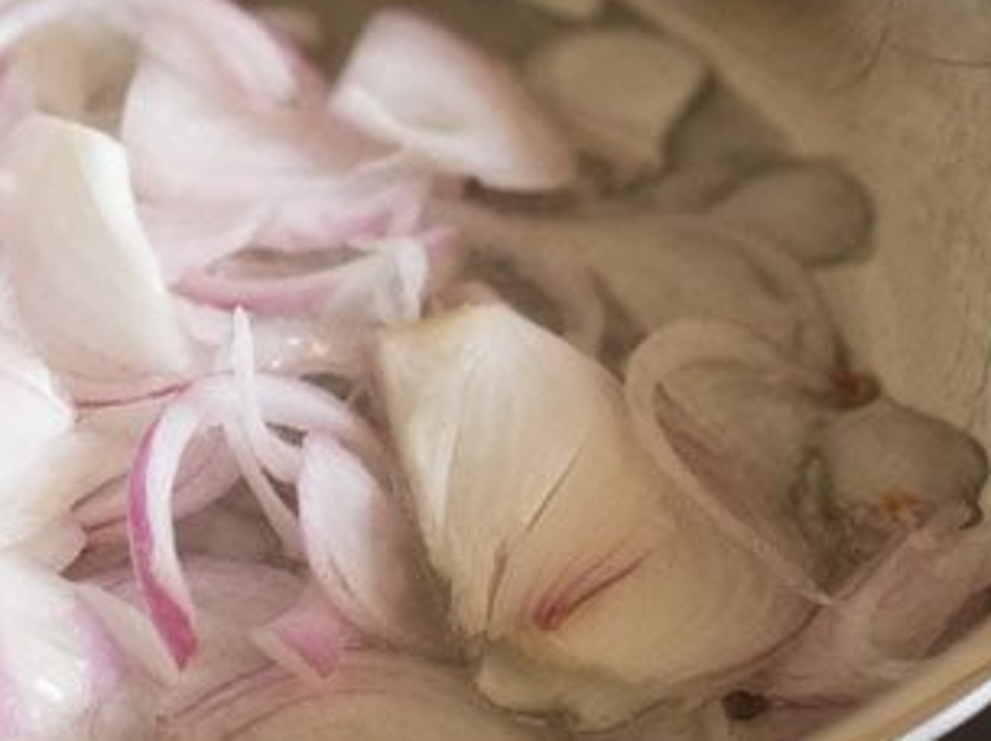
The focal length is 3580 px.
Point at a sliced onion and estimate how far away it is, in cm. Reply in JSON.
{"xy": [563, 528], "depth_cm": 35.3}
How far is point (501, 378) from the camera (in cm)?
36.3
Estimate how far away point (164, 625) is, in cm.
34.4
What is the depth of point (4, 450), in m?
0.35
